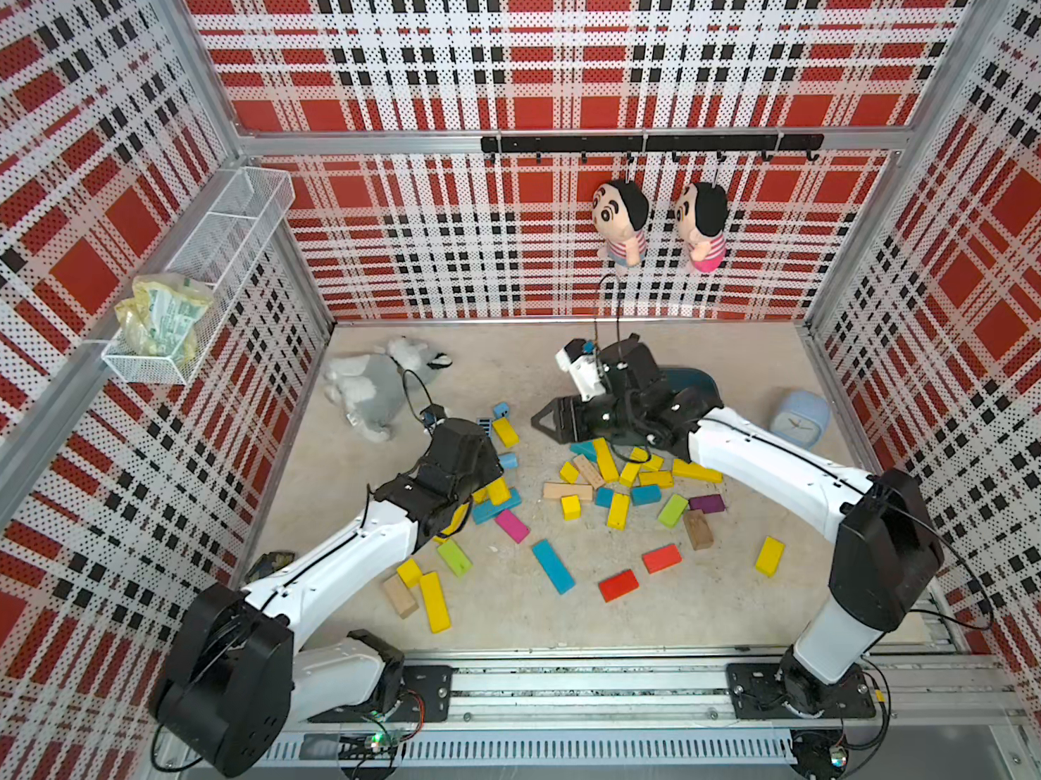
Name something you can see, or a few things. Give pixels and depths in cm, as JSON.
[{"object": "natural wood long block", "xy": [548, 489], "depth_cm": 95.2}, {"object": "natural wood block", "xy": [403, 598], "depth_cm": 81.7}, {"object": "brown wooden block", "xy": [699, 531], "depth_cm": 88.4}, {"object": "purple block", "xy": [706, 503], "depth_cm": 93.8}, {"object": "blue-shirt hanging plush doll", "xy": [620, 207], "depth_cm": 92.8}, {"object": "small yellow cube", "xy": [572, 508], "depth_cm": 91.4}]
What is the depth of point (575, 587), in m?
0.857
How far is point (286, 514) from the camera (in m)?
0.933
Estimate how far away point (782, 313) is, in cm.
125.6
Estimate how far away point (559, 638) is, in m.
0.801
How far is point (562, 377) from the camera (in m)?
1.134
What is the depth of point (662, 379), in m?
0.659
